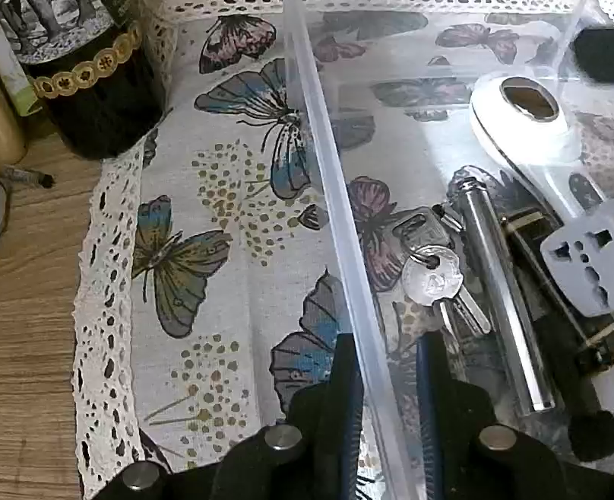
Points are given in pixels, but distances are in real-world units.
Any idea how far the spot at (96, 472) is from the spot at (261, 319)?
Answer:
9.4 centimetres
Depth ordering question: the spot at (401, 234) in front of the spot at (239, 386) relative to the camera? (yes/no)
Answer:
no
How far is the spot at (401, 234) away from the spot at (279, 22)?
Answer:
15.4 centimetres
camera-to-spot at (279, 22) minus camera-to-spot at (96, 472)?
Answer:
10.2 centimetres
camera to the spot at (477, 131) distance pls
Answer:
20.4 centimetres
Looking at this photo, what's the depth of the spot at (504, 90)?
Answer:
19.0 centimetres
Is the spot at (261, 319) more than 40 centimetres from where the picture was taken? (yes/no)
Answer:
no
